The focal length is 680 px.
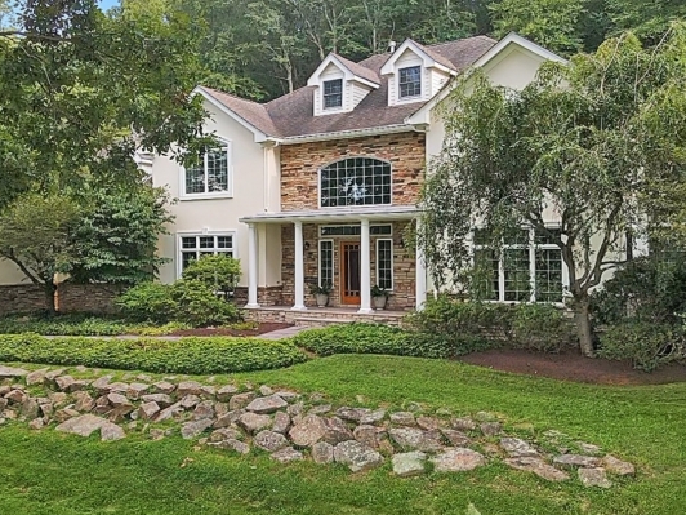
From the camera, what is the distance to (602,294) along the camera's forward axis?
40.0 feet

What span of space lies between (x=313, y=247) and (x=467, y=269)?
8.34 m

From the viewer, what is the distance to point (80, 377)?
992cm

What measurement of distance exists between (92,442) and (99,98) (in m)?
3.69

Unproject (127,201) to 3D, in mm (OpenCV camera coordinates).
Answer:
(-6000, -1540, 18523)

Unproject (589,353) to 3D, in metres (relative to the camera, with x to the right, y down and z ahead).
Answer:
(4.14, 1.60, 11.79)

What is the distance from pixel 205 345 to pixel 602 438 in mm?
7328

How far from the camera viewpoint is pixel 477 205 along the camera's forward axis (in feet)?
37.9

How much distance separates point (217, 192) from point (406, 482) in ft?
49.2

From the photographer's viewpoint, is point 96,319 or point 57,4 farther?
point 96,319

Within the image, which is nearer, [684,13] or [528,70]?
[528,70]

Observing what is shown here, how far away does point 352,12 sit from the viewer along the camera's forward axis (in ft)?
123

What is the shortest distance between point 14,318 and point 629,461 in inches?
673

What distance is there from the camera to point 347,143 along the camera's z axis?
18608 mm

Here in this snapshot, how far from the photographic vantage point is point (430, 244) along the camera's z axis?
11850mm

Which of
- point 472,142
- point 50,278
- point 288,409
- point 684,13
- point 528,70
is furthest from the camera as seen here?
point 684,13

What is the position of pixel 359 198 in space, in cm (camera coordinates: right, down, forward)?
(42, -161, 1853)

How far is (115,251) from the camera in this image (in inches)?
734

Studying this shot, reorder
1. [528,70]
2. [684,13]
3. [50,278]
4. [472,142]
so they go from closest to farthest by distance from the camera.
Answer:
[472,142] < [528,70] < [50,278] < [684,13]

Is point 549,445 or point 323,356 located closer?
point 549,445

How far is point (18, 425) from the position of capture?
802cm

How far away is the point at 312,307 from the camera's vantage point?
1889cm

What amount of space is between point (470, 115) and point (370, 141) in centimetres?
735
